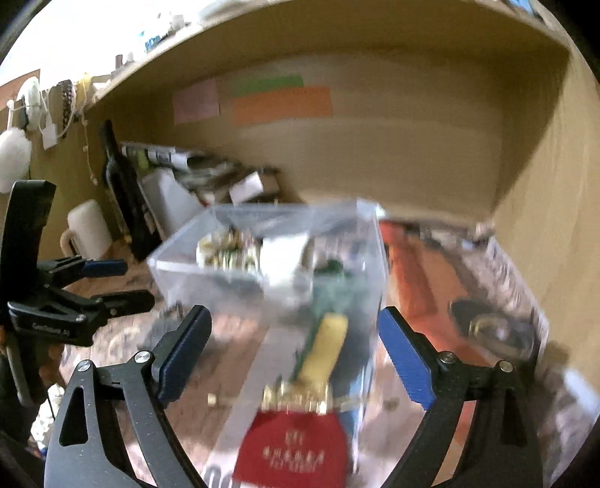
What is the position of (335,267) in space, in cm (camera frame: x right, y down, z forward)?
(4.8, 2.2, 26.8)

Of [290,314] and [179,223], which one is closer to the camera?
[290,314]

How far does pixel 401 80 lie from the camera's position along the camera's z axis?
27.0 centimetres

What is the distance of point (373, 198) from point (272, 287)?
0.946 feet

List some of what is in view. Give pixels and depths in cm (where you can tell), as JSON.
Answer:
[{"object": "magazine", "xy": [488, 300], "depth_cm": 22.6}, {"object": "dark bottle", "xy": [128, 203], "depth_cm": 33.8}, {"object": "clear plastic box", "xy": [371, 263]}, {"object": "floral scrunchie", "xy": [221, 252], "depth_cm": 26.2}, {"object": "white pouch", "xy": [285, 255], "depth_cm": 24.3}, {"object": "red label", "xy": [293, 451]}]

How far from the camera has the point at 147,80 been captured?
259mm

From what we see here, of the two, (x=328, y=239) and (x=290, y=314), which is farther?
(x=328, y=239)

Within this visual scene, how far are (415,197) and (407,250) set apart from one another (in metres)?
0.106

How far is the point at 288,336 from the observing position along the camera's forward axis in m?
0.229

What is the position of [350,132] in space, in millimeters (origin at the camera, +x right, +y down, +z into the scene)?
(97, -201, 356)

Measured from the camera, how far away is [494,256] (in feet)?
0.958

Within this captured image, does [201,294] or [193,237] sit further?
[193,237]

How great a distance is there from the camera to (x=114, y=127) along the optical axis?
36.0cm

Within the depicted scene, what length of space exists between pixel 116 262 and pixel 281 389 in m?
0.215

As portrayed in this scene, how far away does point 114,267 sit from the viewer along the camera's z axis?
0.199 meters

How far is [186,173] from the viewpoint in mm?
384

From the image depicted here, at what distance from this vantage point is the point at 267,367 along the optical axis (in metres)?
0.197

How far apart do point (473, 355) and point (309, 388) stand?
169mm
